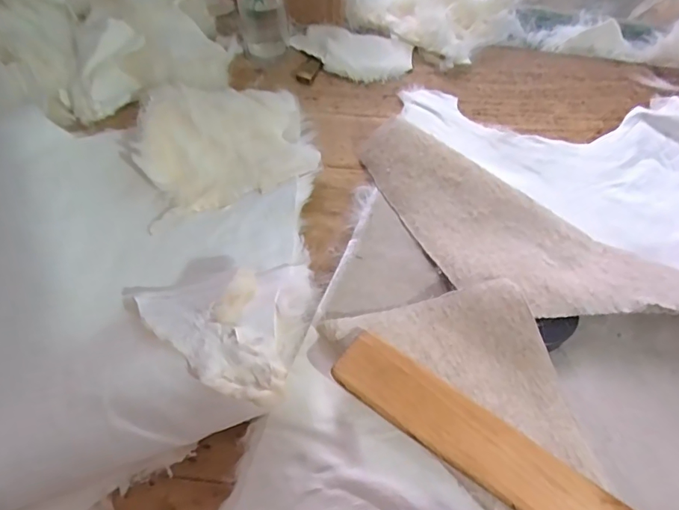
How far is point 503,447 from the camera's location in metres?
0.363

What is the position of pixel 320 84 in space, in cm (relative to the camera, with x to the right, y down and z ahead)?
(-2.6, -22.7, 62.9)

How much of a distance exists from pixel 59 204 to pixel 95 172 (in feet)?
0.166

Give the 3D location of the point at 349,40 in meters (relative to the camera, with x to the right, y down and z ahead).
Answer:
(0.015, -0.299, 0.656)

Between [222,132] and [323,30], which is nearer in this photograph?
[222,132]

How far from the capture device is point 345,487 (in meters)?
0.357

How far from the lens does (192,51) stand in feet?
1.939

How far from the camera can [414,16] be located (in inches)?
26.41

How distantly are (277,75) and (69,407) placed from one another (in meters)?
0.470

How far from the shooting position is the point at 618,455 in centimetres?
37.6

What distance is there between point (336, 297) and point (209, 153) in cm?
21.4

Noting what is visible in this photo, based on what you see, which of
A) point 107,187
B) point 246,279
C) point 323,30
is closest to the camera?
point 246,279

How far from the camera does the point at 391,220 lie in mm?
497

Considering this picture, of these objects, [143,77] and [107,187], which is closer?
[107,187]

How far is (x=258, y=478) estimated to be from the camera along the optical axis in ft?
1.175

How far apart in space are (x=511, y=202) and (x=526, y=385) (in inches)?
7.46

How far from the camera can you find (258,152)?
20.39 inches

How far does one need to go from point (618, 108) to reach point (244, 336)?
58.4 cm

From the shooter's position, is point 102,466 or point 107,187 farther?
point 107,187

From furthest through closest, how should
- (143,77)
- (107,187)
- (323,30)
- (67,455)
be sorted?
1. (323,30)
2. (143,77)
3. (107,187)
4. (67,455)

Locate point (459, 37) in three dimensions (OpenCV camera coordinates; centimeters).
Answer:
(17.0, -30.7, 66.7)

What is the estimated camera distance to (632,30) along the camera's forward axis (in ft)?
2.331

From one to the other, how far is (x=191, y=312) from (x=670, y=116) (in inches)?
23.77
